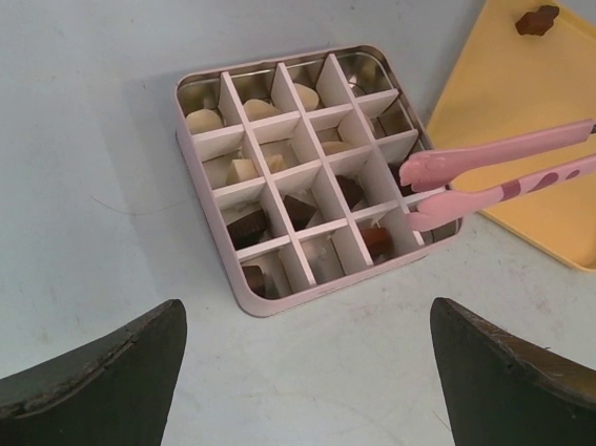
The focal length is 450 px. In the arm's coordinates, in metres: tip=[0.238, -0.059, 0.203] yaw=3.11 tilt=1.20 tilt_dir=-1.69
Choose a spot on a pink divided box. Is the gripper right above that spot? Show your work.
Pink divided box: pixel (275, 79)
Where the gripper would land: (248, 355)
Error right in the image ≈ 0.009 m
Error up in the image ≈ 0.214 m
Image right, in the arm's axes = (cos(yaw), sin(yaw)) = (cos(3.11), sin(3.11)) = (-1.000, 0.032)
Image up, in the arm's axes = (-sin(yaw), cos(yaw)) = (-0.032, -1.000)
Move = error right · image right + error up · image up = 0.009 · (-1.000, 0.032) + 0.214 · (-0.032, -1.000) = (-0.016, -0.214) m
New position = tip + move = (0.238, -0.059) + (-0.016, -0.214) = (0.222, -0.273) m
Distance to move = √((-0.016)² + (-0.214)²) = 0.215 m
Lined up (within 0.02 m)? 0.215 ≥ 0.02, so no
